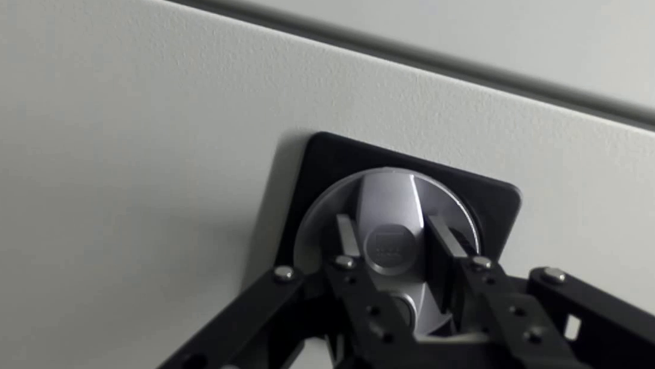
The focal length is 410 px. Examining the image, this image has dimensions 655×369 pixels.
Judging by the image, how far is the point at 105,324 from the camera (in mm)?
181

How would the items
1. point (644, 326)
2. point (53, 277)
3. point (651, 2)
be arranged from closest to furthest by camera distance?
point (644, 326) < point (651, 2) < point (53, 277)

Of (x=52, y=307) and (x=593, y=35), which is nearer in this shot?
(x=593, y=35)

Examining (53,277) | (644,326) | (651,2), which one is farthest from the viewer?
(53,277)

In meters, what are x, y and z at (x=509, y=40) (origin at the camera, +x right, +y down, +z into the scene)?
(0.067, -0.053, 0.157)

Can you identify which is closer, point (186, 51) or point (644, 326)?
point (644, 326)

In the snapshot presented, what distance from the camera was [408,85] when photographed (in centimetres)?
16.0

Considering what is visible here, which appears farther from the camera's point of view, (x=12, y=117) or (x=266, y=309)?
(x=12, y=117)

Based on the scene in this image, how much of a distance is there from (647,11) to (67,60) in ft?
0.723

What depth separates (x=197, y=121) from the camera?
6.49 inches

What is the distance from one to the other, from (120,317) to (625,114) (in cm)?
22.5

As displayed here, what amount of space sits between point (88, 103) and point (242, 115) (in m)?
0.064

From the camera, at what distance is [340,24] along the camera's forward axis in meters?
0.158

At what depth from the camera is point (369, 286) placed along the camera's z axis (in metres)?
0.109

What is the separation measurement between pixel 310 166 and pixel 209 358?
0.302 feet

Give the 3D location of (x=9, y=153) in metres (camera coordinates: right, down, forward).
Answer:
(-0.136, -0.013, 0.169)

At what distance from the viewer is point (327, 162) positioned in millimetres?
163

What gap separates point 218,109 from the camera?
0.164 m

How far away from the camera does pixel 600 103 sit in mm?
160

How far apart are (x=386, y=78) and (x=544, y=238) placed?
0.296 ft

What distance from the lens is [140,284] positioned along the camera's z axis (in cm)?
17.7

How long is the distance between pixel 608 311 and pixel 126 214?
171 mm

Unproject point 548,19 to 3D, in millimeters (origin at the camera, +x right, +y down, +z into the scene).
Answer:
(81, -60, 155)
